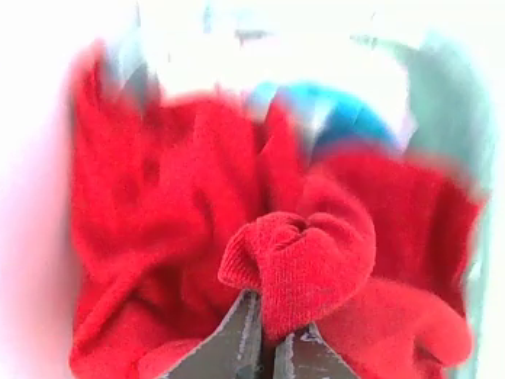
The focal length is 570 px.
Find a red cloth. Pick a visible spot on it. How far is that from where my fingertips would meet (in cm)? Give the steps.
Where the fingertips would meet: at (278, 302), depth ≈ 14.9 cm
Red cloth: at (198, 205), depth ≈ 29.8 cm
Forward = object depth − fingertip depth = 29.8 − 14.9 = 14.9 cm
Right of the fingertips ≈ -4.8 cm
Down from the fingertips ≈ -3.3 cm
Total distance = √(forward² + right² + down²) = √(14.9² + (-4.8)² + (-3.3)²) = 16.0 cm
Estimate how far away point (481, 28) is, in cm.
38.7
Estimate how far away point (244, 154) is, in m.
0.31
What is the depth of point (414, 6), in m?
0.39
